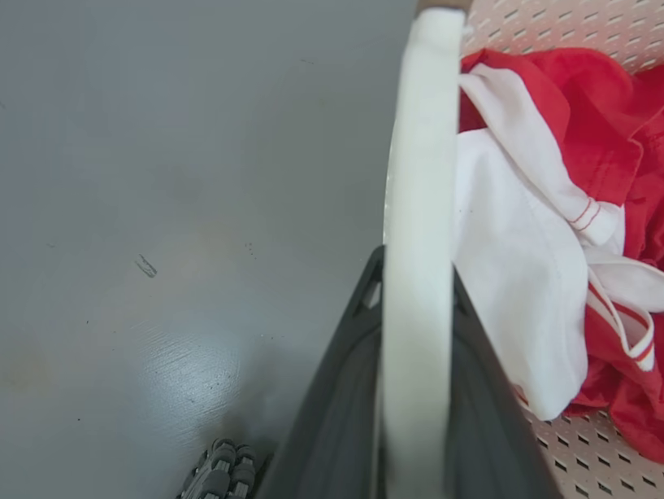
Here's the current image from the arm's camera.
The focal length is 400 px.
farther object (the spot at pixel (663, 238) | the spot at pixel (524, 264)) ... The spot at pixel (663, 238).
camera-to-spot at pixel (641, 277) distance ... 14.5 centimetres.
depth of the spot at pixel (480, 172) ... 14.6 centimetres.
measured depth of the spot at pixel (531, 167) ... 14.3 centimetres.
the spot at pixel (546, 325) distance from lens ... 13.4 centimetres.
